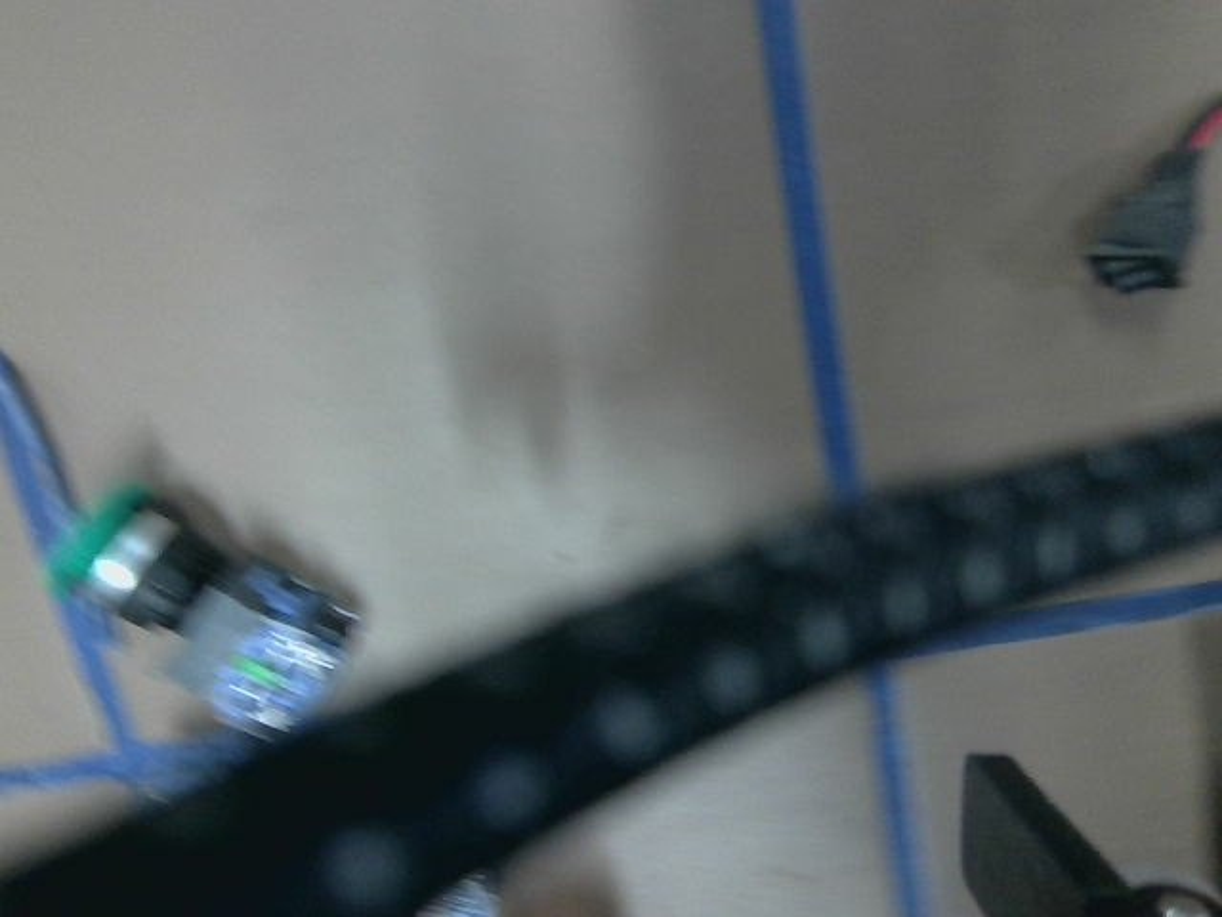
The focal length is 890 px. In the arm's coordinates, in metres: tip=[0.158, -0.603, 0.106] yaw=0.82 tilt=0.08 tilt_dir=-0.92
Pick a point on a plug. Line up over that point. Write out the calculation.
Plug: at (1138, 249)
Going straight down, the gripper lands at: (664, 578)
Offset right in the picture ≈ 0.121 m
Offset up in the picture ≈ 0.096 m
Picture right, in the arm's axes = (cos(yaw), sin(yaw)) = (cos(0.82), sin(0.82)) = (0.682, 0.731)
Picture up, in the arm's axes = (-sin(yaw), cos(yaw)) = (-0.731, 0.682)
Move = offset right × picture right + offset up × picture up = 0.121 × (0.682, 0.731) + 0.096 × (-0.731, 0.682) = (0.012, 0.154) m
Target = tip + move = (0.158, -0.603) + (0.012, 0.154) = (0.170, -0.449) m
Length of the move = √(0.012² + 0.154²) = 0.154 m
Lined up to begin with (within 0.02 m)? 0.154 ≥ 0.02, so no
